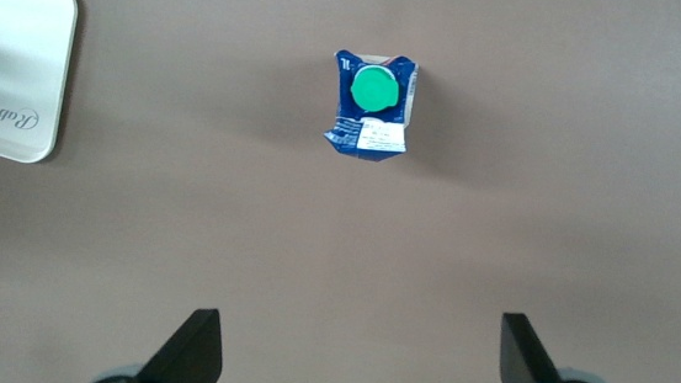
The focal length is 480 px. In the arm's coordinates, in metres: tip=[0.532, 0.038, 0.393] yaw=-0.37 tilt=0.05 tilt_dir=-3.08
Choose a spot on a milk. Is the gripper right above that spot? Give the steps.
Milk: pixel (371, 102)
Spot straight below the gripper: (401, 155)
Gap right in the image ≈ -0.015 m
Gap up in the image ≈ 0.068 m
Image right, in the arm's axes = (cos(yaw), sin(yaw)) = (cos(-0.37), sin(-0.37)) = (0.932, -0.362)
Image up, in the arm's axes = (-sin(yaw), cos(yaw)) = (0.362, 0.932)
Move = gap right × image right + gap up × image up = -0.015 × (0.932, -0.362) + 0.068 × (0.362, 0.932) = (0.011, 0.069) m
New position = tip + move = (0.532, 0.038) + (0.011, 0.069) = (0.543, 0.107) m
Length of the move = √(0.011² + 0.069²) = 0.070 m
Lined up (within 0.02 m)? 0.070 ≥ 0.02, so no
